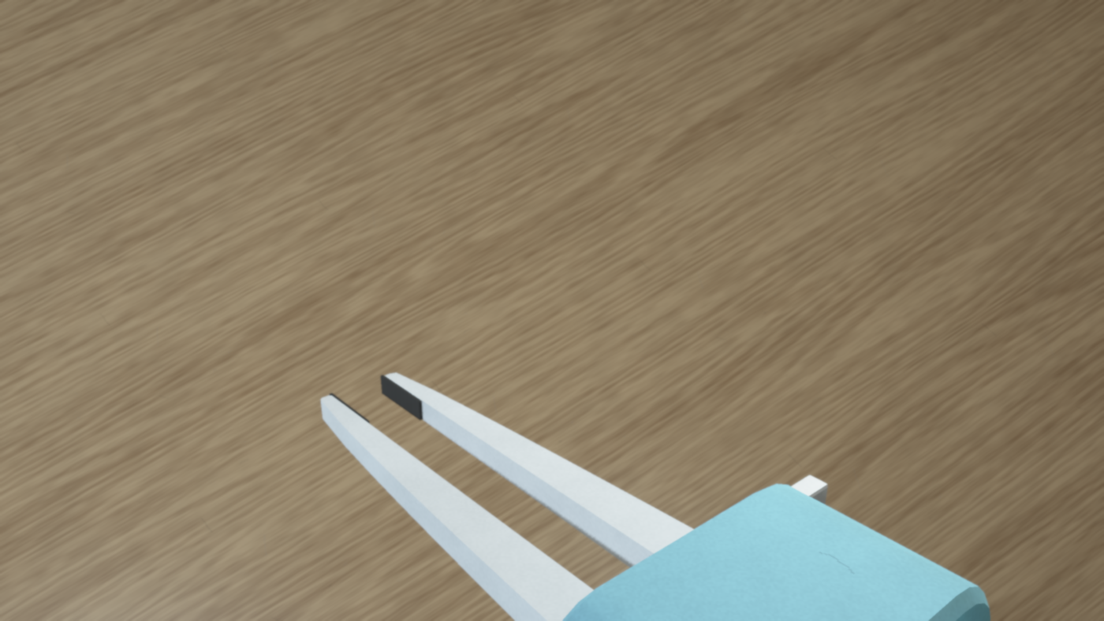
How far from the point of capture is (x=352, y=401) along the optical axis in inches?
53.70

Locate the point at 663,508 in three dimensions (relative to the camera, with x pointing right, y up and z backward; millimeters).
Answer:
(152, -270, -1298)

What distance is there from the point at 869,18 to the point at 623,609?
1655mm

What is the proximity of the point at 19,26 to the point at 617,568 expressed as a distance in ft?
4.46

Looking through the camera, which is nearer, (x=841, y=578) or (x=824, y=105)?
(x=841, y=578)

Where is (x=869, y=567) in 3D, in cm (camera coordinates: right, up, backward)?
(6.0, -4.9, -18.1)

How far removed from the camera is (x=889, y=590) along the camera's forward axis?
0.17 metres

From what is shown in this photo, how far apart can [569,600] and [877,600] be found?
63 millimetres

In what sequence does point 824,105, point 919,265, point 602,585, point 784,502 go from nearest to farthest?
1. point 602,585
2. point 784,502
3. point 919,265
4. point 824,105

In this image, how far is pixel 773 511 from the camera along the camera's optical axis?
0.20 m

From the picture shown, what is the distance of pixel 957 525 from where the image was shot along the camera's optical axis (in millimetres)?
1286

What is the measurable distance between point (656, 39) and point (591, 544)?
85.8cm

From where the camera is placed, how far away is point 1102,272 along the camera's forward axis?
1437mm

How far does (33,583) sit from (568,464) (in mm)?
1270

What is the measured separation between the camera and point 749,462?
1.32m

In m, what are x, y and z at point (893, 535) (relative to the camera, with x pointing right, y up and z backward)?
(0.458, -0.302, -1.281)

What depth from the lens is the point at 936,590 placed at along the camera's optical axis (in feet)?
0.57

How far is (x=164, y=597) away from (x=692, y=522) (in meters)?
0.71

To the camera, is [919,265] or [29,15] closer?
[919,265]

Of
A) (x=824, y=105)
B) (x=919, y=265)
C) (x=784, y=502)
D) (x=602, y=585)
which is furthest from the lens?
(x=824, y=105)

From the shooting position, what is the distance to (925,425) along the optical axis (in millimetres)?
1342

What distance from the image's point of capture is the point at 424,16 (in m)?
1.65
